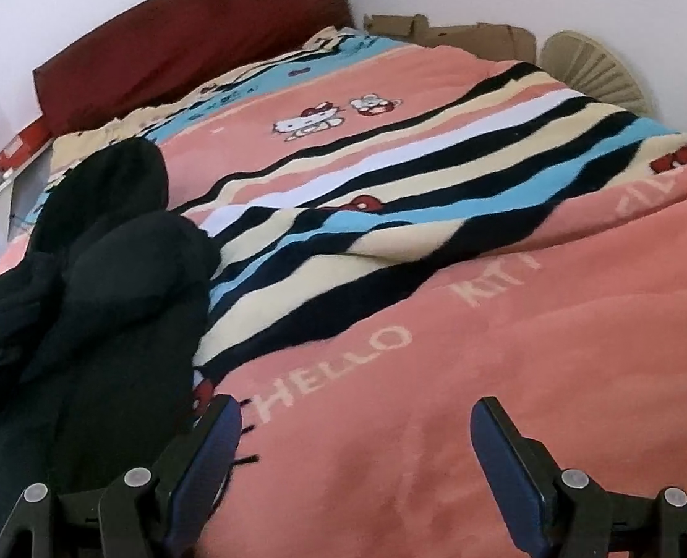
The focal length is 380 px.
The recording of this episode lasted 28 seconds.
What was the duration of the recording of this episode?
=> 28 seconds
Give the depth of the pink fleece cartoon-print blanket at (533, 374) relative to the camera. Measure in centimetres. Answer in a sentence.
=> Its depth is about 19 cm.
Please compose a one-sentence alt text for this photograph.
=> A robotic gripper faces a bed covered with a pink and striped Hello Kitty blanket, with black fabric lying on the left.
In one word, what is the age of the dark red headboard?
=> Unknown
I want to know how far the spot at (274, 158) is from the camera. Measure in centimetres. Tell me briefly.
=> Maybe 63 cm.
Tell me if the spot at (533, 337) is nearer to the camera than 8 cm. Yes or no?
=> no
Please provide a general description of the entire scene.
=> A bed with a dark red headboard is covered by a colourful cartoon-print blanket with pink areas and multicoloured stripes. A black fabric item lies on the left, while a cardboard item and a round, cream, ribbed object stand near the pale wall in the background. The two dark jaws of a gripper are visible at the bottom of the image.
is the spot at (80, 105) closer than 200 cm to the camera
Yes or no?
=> yes
